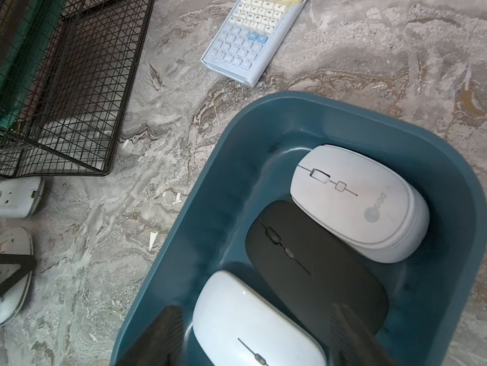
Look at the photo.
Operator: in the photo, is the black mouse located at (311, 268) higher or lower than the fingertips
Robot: The black mouse located at (311, 268) is higher in the photo.
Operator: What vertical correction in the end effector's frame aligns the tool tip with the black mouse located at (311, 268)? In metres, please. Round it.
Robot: It's 0.05 metres down.
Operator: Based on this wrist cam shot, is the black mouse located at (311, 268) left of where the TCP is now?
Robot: nope
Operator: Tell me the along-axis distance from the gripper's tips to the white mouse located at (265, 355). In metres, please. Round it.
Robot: Looks like 0.04 metres.
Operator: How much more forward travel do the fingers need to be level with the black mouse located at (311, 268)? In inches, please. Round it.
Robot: 3 inches in the pointing direction.
